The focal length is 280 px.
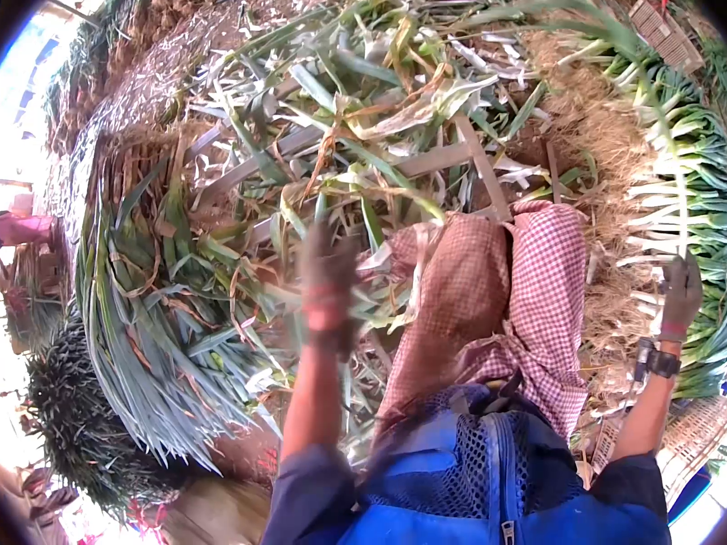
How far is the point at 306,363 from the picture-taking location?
335 millimetres

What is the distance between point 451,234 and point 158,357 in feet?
2.140

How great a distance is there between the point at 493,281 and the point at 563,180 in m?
0.606

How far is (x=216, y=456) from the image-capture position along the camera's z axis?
0.985 metres

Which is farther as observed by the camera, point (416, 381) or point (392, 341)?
point (392, 341)

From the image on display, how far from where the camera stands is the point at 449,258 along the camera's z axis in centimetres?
43.5

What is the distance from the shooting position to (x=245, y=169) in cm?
59.0

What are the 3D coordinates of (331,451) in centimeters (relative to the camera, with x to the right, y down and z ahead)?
(-4.2, 22.7, 30.0)

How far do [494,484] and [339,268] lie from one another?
30.0 cm

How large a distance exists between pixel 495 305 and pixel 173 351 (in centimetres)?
66.8

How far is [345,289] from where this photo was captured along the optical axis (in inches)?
14.58

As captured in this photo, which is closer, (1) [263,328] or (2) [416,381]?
(2) [416,381]

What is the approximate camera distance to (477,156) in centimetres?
49.2

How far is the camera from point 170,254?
519 mm

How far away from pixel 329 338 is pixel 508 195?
70.9 centimetres

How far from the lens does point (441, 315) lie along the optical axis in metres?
0.415

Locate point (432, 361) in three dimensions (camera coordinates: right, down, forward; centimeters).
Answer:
(10.4, 13.5, 39.8)

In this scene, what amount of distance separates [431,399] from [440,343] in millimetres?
88

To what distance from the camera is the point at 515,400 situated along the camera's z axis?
332mm

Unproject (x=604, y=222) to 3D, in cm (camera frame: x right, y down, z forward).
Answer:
(73.3, -15.7, 59.9)
